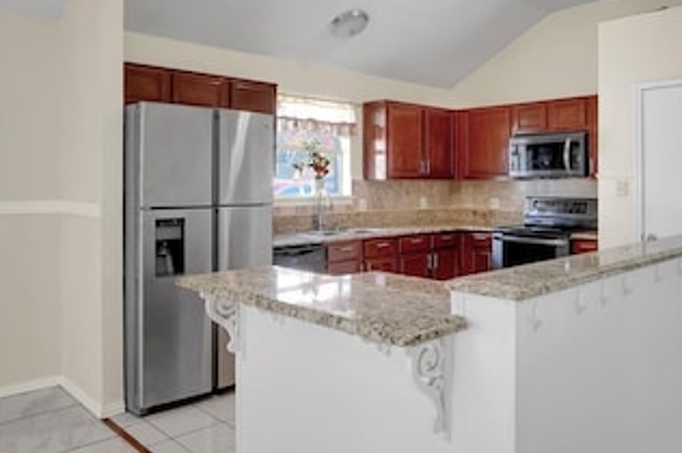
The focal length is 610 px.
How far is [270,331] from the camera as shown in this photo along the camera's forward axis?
2188mm

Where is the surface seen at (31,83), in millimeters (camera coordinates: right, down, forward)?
(-1961, -926, 3886)

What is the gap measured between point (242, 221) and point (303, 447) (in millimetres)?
2037

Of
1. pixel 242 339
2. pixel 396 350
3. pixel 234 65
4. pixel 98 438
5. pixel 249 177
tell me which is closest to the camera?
pixel 396 350

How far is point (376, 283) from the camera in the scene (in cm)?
207

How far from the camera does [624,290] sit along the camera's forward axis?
197cm

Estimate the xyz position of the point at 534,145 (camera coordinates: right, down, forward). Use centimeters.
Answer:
(181, -77, 557)

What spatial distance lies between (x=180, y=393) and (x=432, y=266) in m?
2.88

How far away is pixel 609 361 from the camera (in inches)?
74.5

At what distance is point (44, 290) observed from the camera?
13.3 ft

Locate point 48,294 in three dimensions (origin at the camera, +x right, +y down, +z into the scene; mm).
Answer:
(-1875, 419, 4061)

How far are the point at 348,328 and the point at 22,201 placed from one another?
317 cm

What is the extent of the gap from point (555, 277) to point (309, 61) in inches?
166

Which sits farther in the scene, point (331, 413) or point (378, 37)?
point (378, 37)

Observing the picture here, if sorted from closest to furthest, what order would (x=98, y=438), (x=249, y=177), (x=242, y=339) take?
(x=242, y=339) → (x=98, y=438) → (x=249, y=177)

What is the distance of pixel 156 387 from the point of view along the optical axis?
362 cm

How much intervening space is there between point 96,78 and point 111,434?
195cm

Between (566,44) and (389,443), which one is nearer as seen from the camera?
(389,443)

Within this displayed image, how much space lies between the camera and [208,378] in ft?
12.7

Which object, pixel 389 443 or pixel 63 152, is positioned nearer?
pixel 389 443

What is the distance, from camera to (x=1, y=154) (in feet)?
12.6

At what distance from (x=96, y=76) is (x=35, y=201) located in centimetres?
101

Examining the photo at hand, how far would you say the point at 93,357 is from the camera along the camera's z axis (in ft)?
12.0
